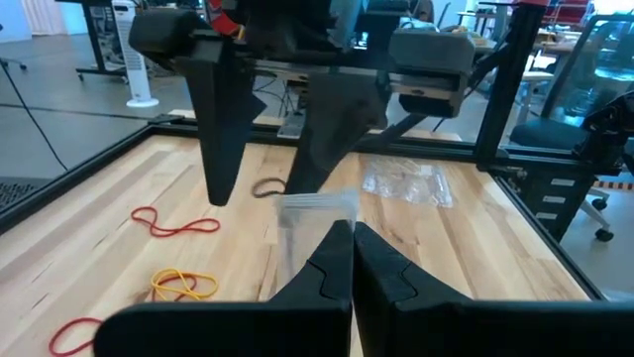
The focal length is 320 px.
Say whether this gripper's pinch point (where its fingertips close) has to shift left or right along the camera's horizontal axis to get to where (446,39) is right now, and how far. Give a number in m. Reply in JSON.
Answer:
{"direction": "right", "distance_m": 0.042}

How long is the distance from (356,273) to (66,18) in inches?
261.40

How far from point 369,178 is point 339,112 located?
0.46 metres

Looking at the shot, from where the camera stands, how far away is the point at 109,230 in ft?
1.40

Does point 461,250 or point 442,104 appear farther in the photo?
point 461,250

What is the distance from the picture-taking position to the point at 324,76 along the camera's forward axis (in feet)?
0.48

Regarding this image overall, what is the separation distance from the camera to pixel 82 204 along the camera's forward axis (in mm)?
474

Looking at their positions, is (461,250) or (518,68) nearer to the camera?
(461,250)

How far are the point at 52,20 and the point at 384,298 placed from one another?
6.68 metres

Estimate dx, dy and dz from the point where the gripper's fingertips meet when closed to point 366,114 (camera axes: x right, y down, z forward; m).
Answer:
(0.013, -0.052, 0.049)

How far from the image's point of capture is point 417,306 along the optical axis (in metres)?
0.05

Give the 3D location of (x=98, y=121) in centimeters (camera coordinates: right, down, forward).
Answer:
(-206.0, -56.3, 296.0)

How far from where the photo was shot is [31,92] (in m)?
3.57

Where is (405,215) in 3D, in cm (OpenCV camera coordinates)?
(13.4, 5.2, 50.0)

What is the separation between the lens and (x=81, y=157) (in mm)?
2305

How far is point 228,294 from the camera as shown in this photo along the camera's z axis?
347 mm

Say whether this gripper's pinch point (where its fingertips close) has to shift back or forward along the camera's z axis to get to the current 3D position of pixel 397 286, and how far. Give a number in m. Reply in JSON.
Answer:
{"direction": "back", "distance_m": 0.046}

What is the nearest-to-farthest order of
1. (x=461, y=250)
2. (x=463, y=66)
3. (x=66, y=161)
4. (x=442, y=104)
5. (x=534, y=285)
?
(x=463, y=66)
(x=442, y=104)
(x=534, y=285)
(x=461, y=250)
(x=66, y=161)

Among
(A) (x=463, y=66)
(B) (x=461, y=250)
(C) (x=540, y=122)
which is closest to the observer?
(A) (x=463, y=66)

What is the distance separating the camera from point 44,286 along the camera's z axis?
0.34 meters

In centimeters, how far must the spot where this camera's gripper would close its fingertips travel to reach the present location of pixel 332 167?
6.7

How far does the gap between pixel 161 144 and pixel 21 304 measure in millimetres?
414

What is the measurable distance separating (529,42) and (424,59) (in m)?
0.58

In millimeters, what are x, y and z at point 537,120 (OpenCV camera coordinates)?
(1307, -369, 1910)

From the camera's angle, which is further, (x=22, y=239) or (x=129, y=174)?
(x=129, y=174)

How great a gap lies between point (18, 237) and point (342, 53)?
481mm

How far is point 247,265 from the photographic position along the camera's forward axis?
1.268 ft
